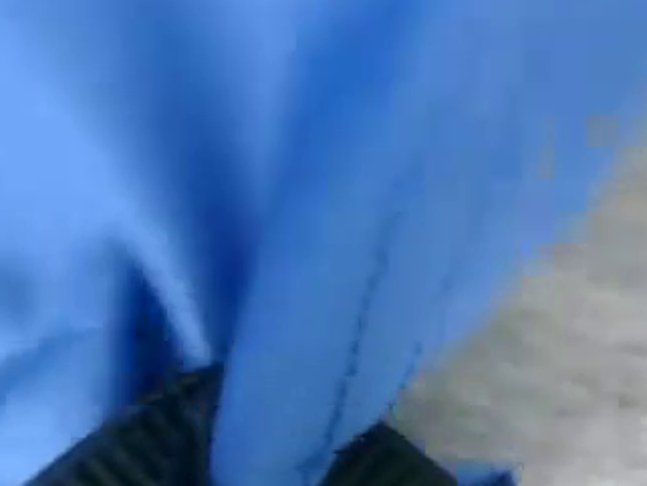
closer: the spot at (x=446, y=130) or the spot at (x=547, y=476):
spot at (x=446, y=130)
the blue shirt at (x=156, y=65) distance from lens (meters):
0.125
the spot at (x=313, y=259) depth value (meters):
0.123
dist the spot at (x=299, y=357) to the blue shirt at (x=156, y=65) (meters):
0.045
